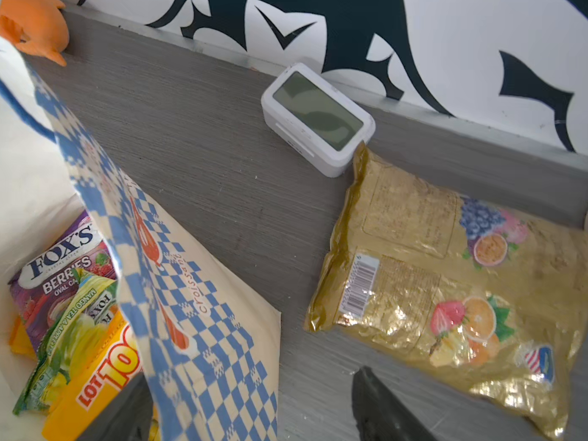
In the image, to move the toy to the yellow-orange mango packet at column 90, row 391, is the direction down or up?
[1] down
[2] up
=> 1
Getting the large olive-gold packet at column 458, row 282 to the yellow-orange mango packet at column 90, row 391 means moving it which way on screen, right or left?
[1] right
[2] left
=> 2
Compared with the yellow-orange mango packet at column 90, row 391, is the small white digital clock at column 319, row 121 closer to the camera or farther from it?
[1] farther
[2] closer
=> 1
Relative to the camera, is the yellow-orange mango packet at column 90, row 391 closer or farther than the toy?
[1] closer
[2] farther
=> 1
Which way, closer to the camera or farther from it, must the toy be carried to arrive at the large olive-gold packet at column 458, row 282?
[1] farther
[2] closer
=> 2
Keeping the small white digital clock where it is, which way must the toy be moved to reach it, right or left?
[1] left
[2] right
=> 2
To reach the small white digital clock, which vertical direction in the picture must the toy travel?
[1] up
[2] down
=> 2
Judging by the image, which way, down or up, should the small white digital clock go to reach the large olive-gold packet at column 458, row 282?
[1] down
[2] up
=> 1
